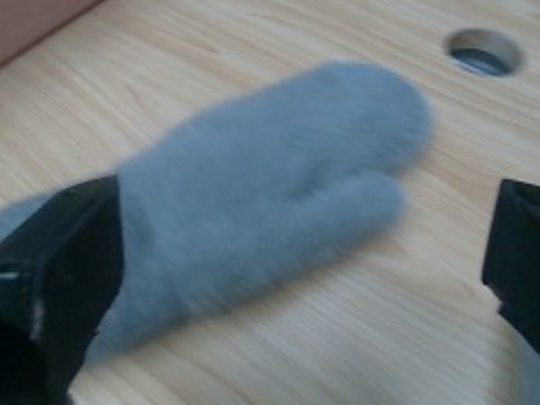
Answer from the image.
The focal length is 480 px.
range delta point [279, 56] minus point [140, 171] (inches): 3.8
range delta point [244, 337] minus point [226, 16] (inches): -5.0
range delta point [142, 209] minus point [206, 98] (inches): -3.3
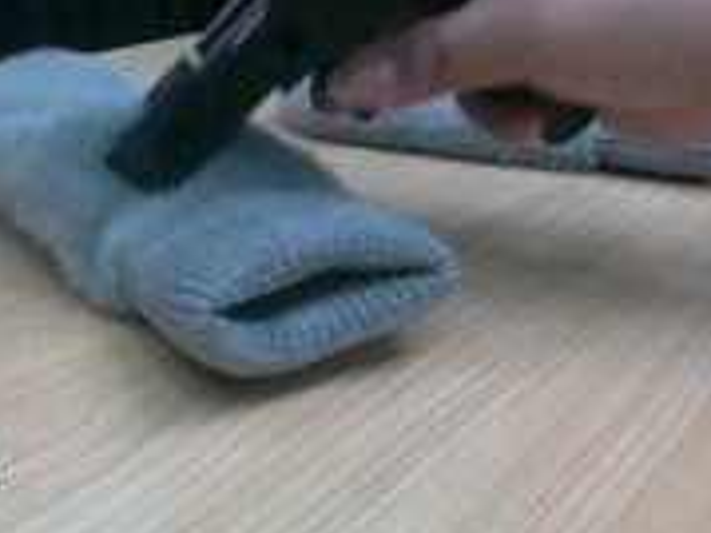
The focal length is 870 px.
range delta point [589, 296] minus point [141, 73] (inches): -10.2
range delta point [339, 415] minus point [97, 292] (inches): -1.4
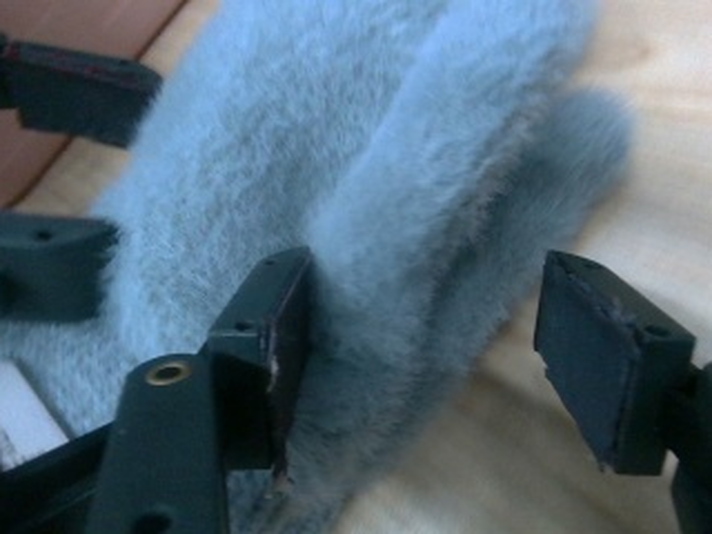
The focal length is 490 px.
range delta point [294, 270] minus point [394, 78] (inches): -1.2
